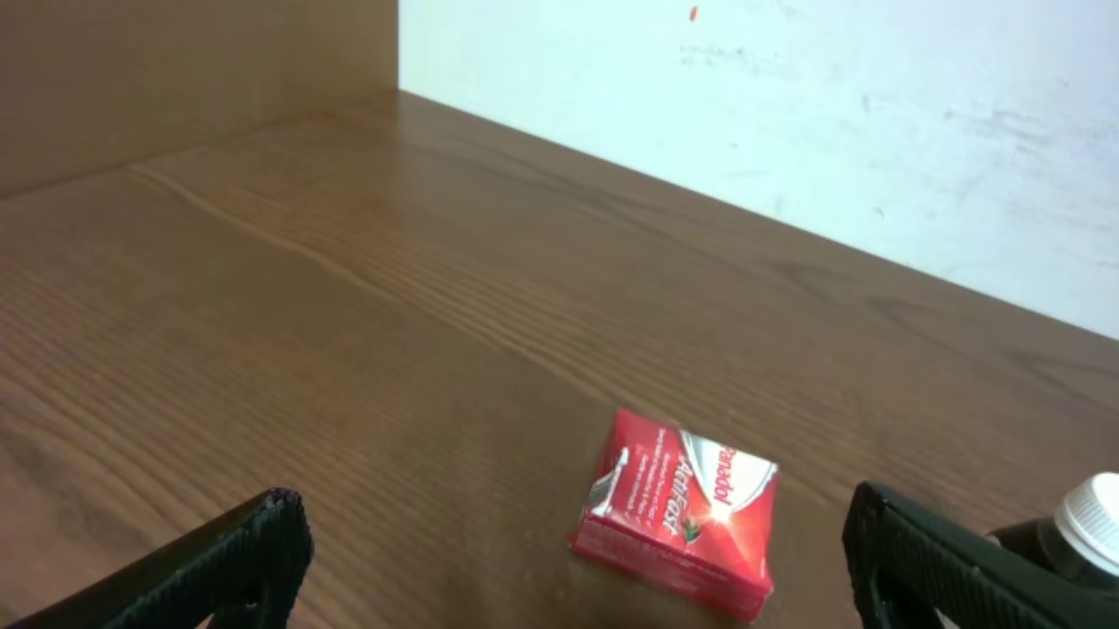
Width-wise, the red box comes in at 8 cm.
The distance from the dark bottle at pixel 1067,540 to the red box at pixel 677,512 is 14 cm.
